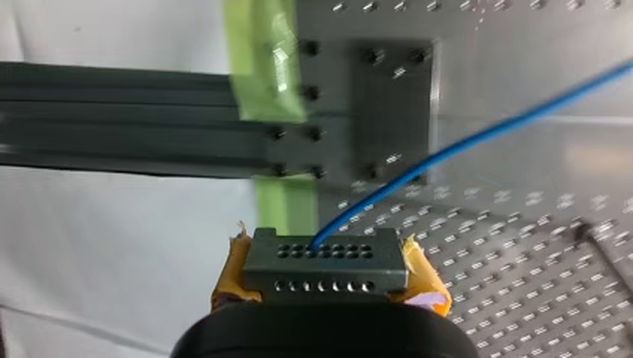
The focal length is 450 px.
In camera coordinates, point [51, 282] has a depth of 46.9 cm.
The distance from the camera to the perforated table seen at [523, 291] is 33.4 cm.
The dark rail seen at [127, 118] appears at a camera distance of 37.4 cm.
